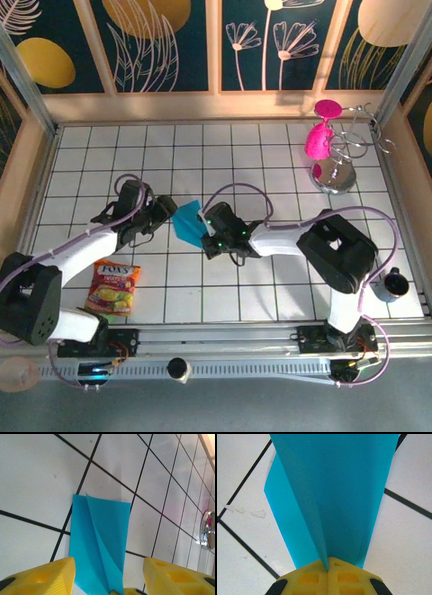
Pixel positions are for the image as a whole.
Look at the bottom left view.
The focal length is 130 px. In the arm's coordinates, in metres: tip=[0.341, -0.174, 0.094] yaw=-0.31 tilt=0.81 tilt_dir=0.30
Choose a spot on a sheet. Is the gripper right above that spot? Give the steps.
Sheet: at (101, 541)
Spot straight below the gripper: (62, 542)
Offset right in the image ≈ 0.052 m
Offset up in the image ≈ -0.005 m
Image right, in the arm's axes = (cos(yaw), sin(yaw)) = (cos(-0.31), sin(-0.31)) = (0.952, -0.305)
Image up, in the arm's axes = (-sin(yaw), cos(yaw)) = (0.305, 0.952)
Move = offset right * image right + offset up * image up = 0.052 * (0.952, -0.305) + (-0.005) * (0.305, 0.952) = (0.048, -0.021) m
Goal = tip + move = (0.341, -0.174) + (0.048, -0.021) = (0.389, -0.195) m
Distance to move = sqrt(0.048^2 + (-0.021)^2) = 0.052 m
Lined up (within 0.02 m)? 0.052 >= 0.02, so no
